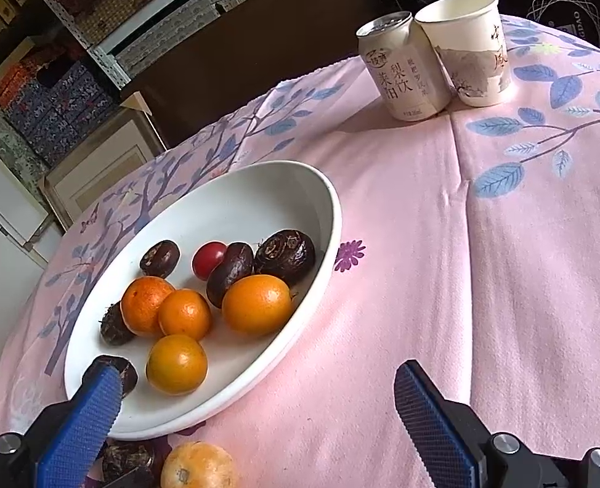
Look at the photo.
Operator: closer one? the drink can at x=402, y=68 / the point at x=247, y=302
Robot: the point at x=247, y=302
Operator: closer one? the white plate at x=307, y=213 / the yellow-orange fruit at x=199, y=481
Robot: the yellow-orange fruit
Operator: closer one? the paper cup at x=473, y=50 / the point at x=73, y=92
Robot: the paper cup at x=473, y=50
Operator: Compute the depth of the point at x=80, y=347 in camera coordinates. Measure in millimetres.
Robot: 281 mm
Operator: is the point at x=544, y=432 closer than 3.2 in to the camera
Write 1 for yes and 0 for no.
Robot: 0
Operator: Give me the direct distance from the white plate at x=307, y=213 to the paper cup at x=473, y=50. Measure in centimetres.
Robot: 18.4 cm
